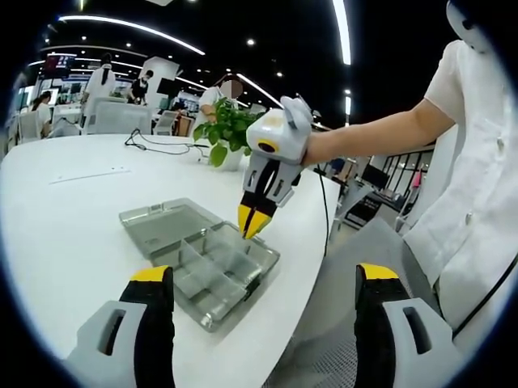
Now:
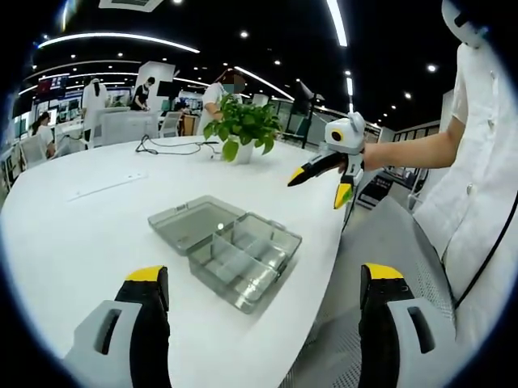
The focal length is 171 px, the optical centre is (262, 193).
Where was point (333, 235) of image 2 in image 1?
[316, 253]
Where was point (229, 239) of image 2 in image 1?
[200, 248]
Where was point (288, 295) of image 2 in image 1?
[259, 315]
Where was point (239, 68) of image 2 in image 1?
[240, 75]
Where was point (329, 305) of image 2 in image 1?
[305, 330]
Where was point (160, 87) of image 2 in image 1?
[161, 84]
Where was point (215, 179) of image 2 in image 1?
[198, 182]
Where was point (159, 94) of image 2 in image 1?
[159, 91]
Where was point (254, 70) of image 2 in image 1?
[255, 79]
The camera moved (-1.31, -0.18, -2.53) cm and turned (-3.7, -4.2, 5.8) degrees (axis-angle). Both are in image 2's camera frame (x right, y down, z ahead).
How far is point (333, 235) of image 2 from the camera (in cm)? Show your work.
In image 1: (316, 253)
Lens distortion: too large to triangulate
Estimated depth ≈ 39.9 cm
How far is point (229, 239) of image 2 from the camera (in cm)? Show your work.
In image 1: (200, 248)
Lens distortion: too large to triangulate
Estimated depth ≈ 29.4 cm
